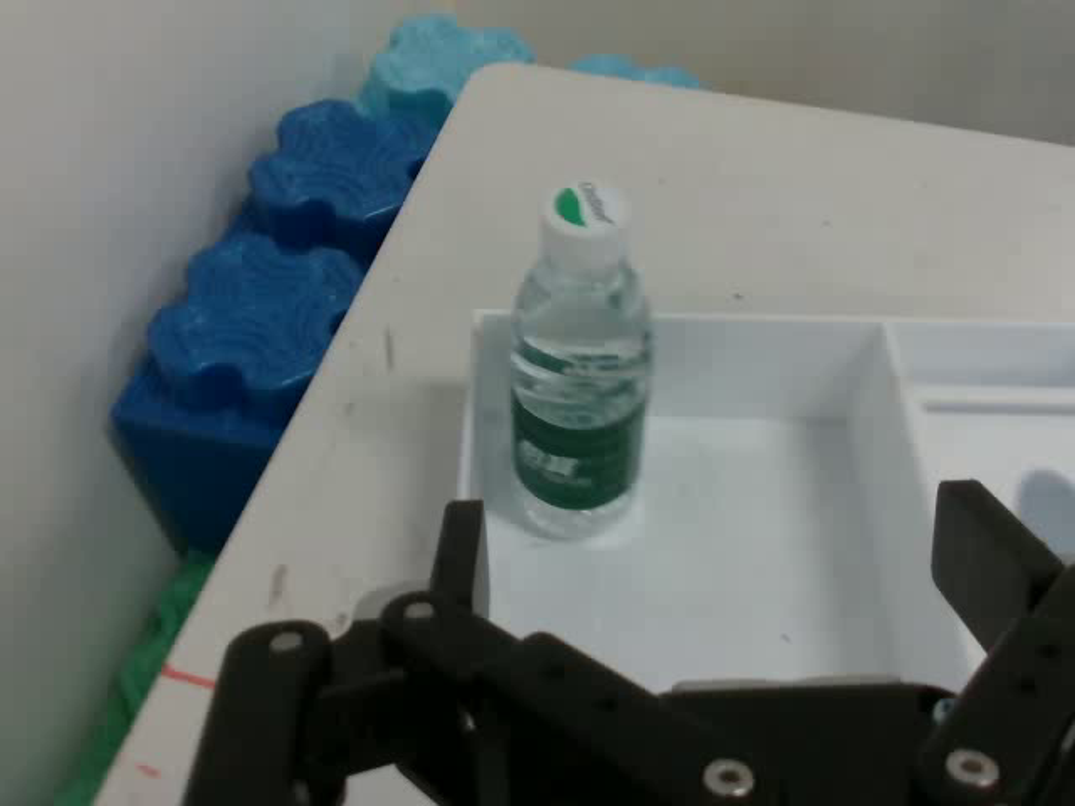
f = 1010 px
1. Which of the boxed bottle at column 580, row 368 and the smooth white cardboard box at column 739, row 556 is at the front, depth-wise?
boxed bottle
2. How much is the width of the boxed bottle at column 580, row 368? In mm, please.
58
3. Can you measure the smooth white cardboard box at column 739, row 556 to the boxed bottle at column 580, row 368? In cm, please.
14.5
